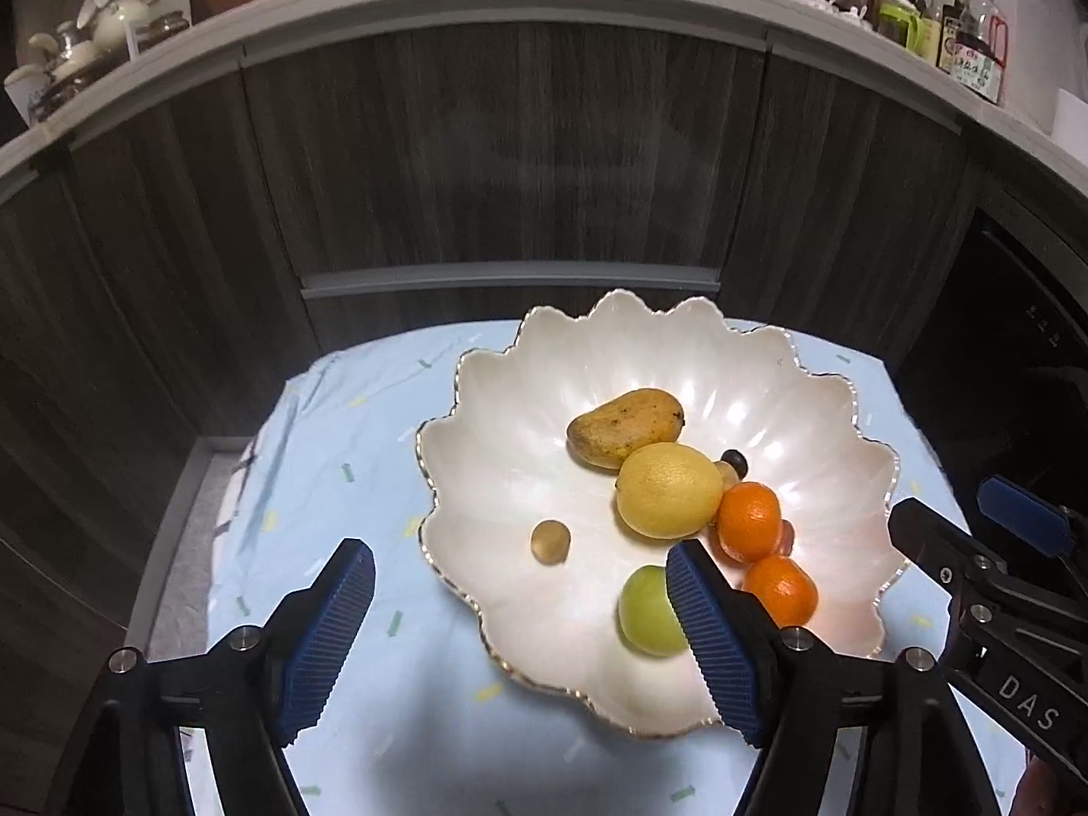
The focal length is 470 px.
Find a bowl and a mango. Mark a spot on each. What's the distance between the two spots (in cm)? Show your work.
Bowl: pixel (526, 439), depth ≈ 29.8 cm
Mango: pixel (625, 427), depth ≈ 27.6 cm
Offset in the image plane ≈ 6.0 cm
Depth offset = 29.8 - 27.6 = 2.2 cm
Straight-line distance = √(offset in the image plane² + depth offset²) = √(6.0² + 2.2²) = 6.4 cm
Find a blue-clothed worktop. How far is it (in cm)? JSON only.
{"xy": [389, 742], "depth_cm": 19.0}
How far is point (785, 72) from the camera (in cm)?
34.7
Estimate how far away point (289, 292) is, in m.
0.583
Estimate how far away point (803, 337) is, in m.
0.387
